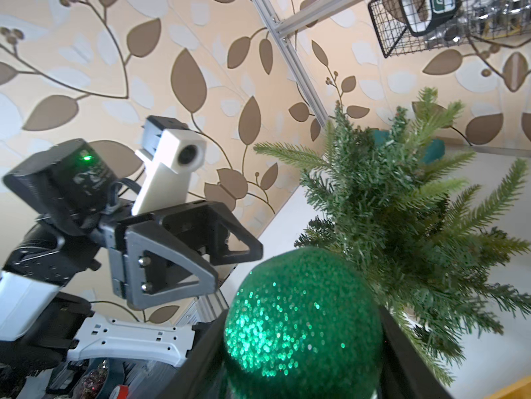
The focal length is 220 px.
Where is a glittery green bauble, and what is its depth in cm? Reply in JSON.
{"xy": [304, 333], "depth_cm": 6.6}
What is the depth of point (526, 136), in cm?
48.5
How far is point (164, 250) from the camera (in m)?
0.175
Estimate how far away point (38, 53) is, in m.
0.470
